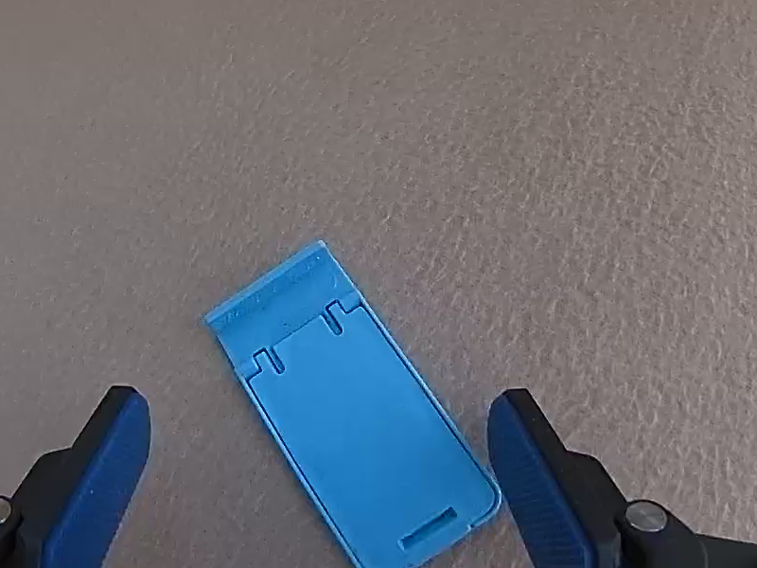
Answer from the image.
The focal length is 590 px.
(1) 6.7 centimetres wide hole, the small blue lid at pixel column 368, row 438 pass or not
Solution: Yes.
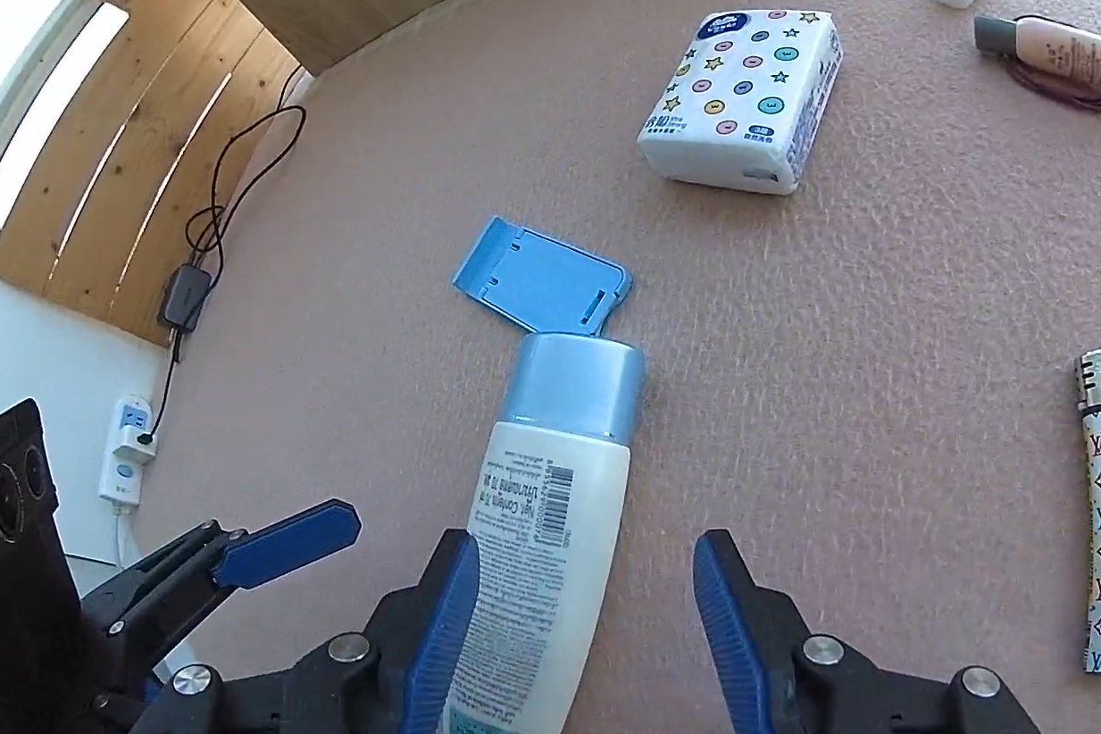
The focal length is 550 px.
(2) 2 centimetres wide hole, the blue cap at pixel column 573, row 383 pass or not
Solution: No.
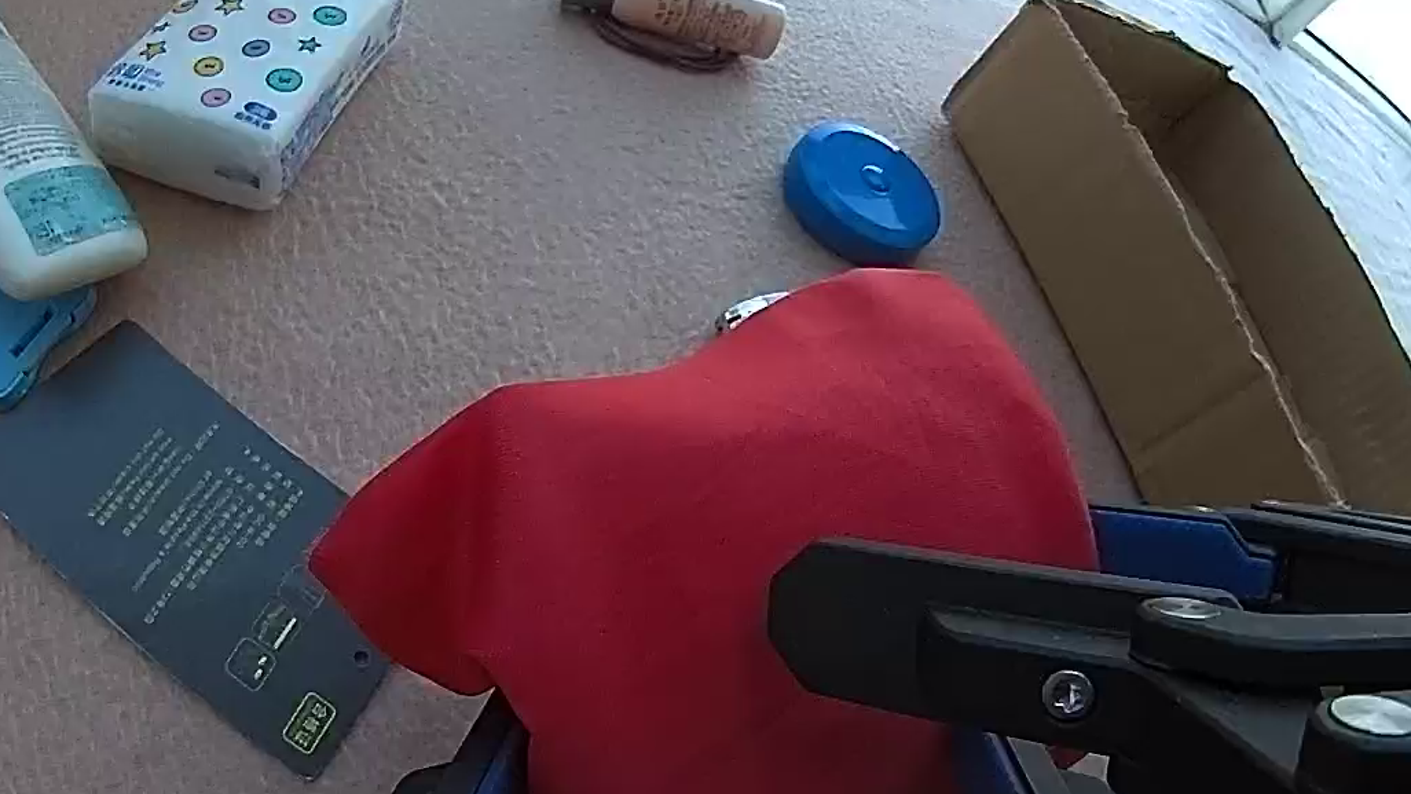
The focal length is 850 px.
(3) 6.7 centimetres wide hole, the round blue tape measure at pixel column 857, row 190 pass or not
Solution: Yes.
